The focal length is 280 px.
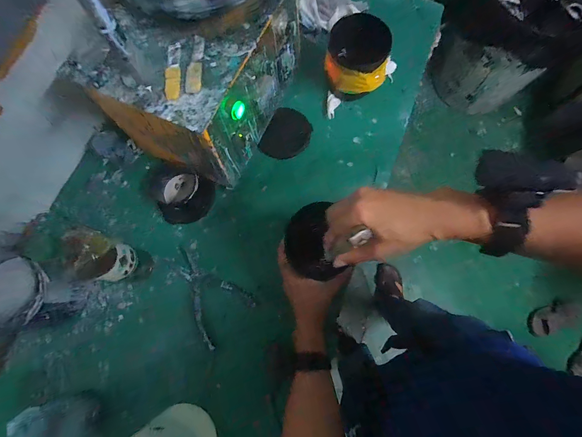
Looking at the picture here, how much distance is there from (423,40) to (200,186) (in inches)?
26.59

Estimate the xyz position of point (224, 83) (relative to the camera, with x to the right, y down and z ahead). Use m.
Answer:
(-0.094, -0.191, 0.389)

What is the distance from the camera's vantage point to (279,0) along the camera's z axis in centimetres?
42.6

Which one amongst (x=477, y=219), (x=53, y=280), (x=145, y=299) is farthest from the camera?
(x=145, y=299)

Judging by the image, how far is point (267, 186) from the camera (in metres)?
0.627

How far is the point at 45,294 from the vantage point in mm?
434

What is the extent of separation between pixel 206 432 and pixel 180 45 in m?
0.590

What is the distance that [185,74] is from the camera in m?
0.394

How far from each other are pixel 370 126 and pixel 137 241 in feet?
1.824

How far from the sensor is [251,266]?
1.925ft

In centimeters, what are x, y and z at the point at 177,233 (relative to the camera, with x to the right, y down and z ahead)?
(-23.2, 3.0, 56.4)

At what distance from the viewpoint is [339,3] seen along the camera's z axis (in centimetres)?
66.8

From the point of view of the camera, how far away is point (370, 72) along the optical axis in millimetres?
557

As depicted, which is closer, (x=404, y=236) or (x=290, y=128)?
(x=404, y=236)

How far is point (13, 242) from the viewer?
1.739 ft

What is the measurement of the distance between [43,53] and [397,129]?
70.1 cm

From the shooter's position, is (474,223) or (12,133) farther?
(12,133)

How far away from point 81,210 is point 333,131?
1.873 feet

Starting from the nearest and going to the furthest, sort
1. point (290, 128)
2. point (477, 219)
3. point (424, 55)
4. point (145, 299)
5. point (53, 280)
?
point (477, 219) → point (53, 280) → point (145, 299) → point (290, 128) → point (424, 55)

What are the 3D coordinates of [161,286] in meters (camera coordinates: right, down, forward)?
(-0.248, 0.129, 0.526)

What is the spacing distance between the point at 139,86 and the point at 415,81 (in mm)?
611

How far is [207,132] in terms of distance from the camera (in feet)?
1.327

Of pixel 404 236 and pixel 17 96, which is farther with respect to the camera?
pixel 17 96
